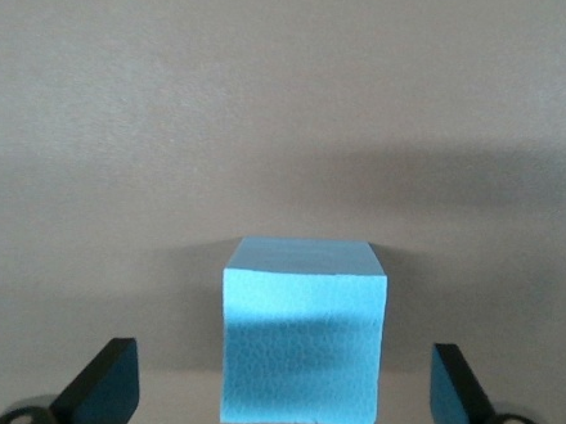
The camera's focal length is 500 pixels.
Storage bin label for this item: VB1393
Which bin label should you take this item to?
VB1393

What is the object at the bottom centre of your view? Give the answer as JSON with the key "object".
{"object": "block"}

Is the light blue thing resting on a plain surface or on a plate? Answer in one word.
Surface

what is distance of the surface at column 439, row 235 to the camera
Answer in cm. Tell me briefly.
23.4 cm, roughly.

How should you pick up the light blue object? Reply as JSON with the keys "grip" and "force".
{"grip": "close on its left and right sides", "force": "gentle"}

